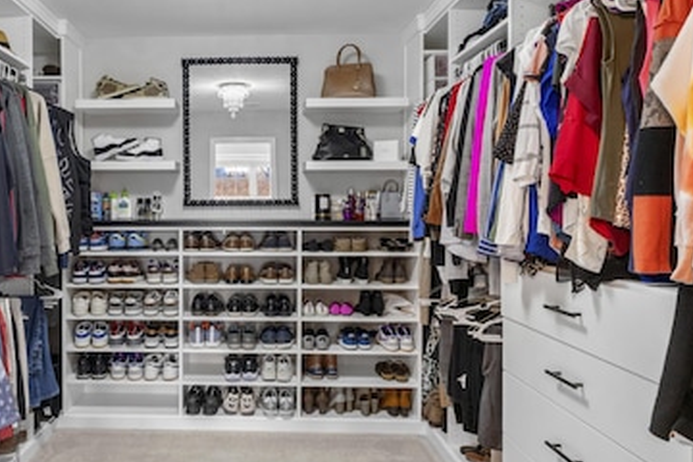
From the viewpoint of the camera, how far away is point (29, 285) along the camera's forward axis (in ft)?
6.37

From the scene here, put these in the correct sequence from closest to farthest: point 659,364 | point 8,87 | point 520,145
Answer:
point 659,364
point 520,145
point 8,87

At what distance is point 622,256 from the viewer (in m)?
1.33

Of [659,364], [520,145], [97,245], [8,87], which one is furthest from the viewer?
[97,245]

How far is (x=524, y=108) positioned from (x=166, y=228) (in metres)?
1.98

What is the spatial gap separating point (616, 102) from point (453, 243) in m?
0.96

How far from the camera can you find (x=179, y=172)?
3.15 metres

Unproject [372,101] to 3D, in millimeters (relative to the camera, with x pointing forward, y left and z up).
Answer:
(3092, -129, 763)

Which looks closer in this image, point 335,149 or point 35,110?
point 35,110

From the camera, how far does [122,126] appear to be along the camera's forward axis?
10.1ft

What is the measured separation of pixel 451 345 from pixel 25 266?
6.07 feet

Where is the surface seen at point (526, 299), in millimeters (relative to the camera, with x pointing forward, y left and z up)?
(1794, -539, -207)

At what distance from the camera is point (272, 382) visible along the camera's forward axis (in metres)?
2.99

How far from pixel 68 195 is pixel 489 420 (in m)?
1.99

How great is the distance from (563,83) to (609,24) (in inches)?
5.9

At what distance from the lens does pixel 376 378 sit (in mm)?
3155

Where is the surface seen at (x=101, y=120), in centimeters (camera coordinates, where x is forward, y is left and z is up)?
(306, 156, 71)

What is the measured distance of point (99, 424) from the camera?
2.84 m

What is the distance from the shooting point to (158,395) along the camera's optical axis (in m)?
3.13

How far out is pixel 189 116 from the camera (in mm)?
3135

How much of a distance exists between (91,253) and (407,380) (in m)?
1.95

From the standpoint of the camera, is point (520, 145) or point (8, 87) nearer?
point (520, 145)
